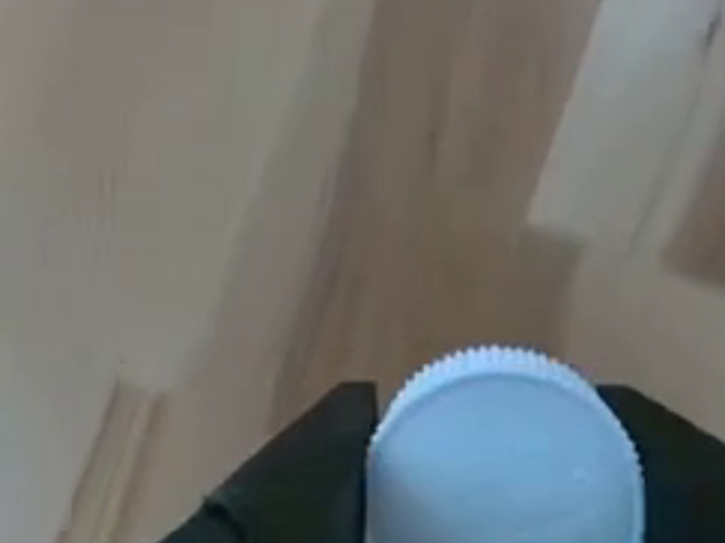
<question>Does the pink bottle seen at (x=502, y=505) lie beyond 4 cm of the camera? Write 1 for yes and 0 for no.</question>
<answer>1</answer>
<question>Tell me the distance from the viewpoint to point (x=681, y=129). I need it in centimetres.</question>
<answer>15.9</answer>
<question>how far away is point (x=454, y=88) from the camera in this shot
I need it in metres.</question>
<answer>0.163</answer>
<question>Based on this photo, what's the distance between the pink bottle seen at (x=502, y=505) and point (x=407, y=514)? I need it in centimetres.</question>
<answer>0.8</answer>
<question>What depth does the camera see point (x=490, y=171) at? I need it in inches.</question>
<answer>6.4</answer>
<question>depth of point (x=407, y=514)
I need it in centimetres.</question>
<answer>8.4</answer>
